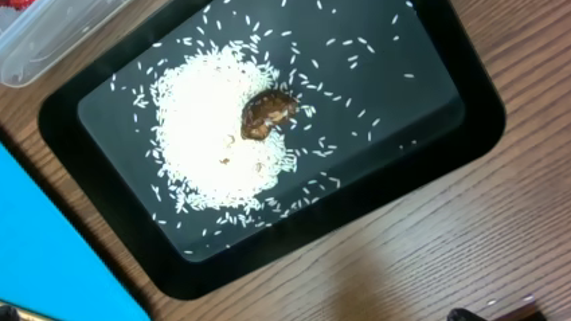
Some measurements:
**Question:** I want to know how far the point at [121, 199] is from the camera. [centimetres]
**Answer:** 34.0 centimetres

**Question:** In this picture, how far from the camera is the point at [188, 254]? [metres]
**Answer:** 0.362 metres

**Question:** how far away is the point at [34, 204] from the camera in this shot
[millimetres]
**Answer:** 352 millimetres

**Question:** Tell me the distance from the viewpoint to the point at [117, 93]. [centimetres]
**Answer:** 32.0 centimetres

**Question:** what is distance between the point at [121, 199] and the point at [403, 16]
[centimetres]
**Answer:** 24.8 centimetres

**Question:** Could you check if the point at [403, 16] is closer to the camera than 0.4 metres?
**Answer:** yes

